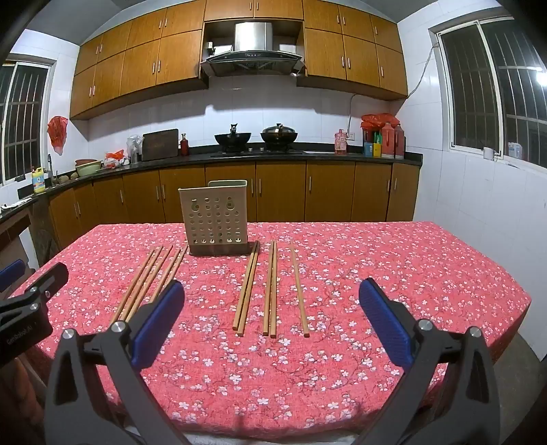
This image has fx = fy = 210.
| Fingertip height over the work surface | 13.9 cm |
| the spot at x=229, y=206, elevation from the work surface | 10.3 cm |
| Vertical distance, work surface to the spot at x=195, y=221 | 7.5 cm |
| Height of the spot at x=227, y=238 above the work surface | 3.5 cm |
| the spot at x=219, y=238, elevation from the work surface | 3.6 cm |
